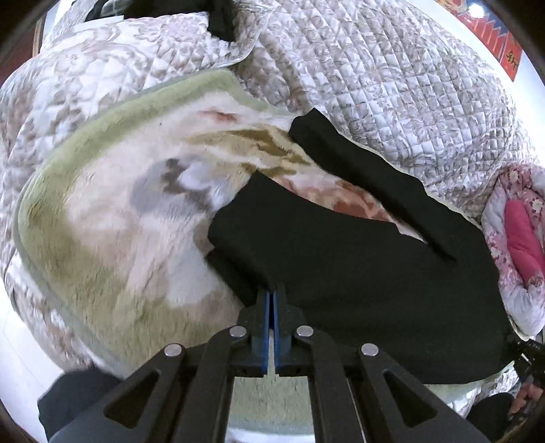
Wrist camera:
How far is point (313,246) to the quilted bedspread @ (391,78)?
Close to 482 mm.

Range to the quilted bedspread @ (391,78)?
About 328 mm from the camera.

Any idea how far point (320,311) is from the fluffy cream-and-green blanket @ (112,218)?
Roughly 178 mm.

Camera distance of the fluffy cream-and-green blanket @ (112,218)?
I'd estimate 139 mm.

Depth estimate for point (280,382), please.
I'd say 119 mm.

